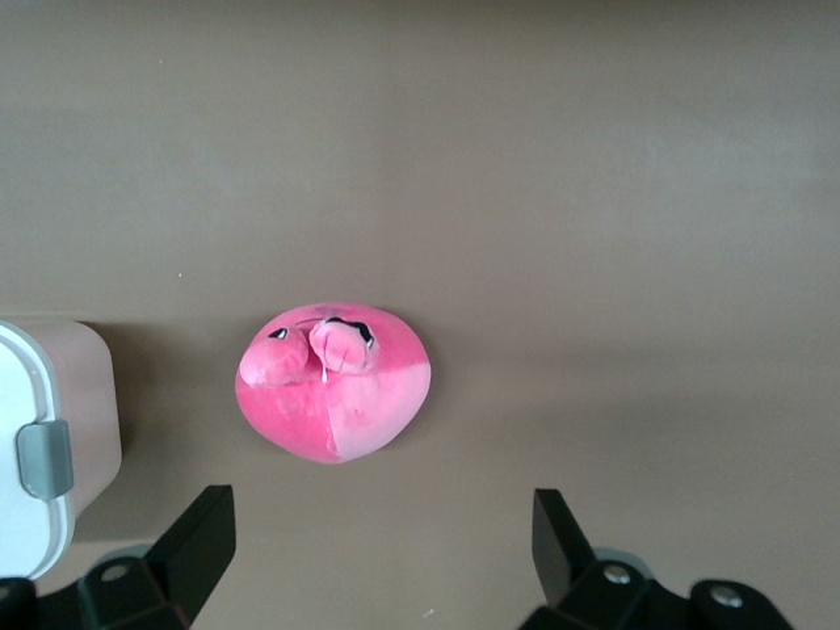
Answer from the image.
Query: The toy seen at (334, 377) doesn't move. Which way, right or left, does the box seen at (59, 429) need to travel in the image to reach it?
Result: Right
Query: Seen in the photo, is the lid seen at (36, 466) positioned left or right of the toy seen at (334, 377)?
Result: Left
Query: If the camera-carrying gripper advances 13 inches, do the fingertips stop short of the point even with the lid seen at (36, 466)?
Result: No
